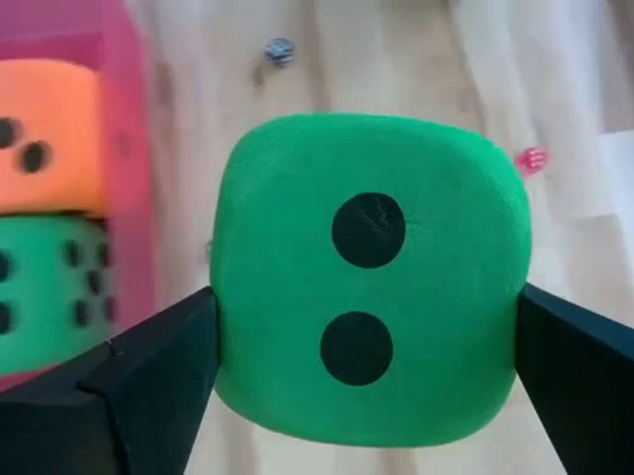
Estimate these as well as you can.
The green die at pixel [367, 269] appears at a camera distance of 10 centimeters.
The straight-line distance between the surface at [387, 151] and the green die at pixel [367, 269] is 3 centimeters.
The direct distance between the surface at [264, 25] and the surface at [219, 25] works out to 3 centimeters.
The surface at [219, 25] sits 31 centimeters from the camera.
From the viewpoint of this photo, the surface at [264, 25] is 31 centimeters away.
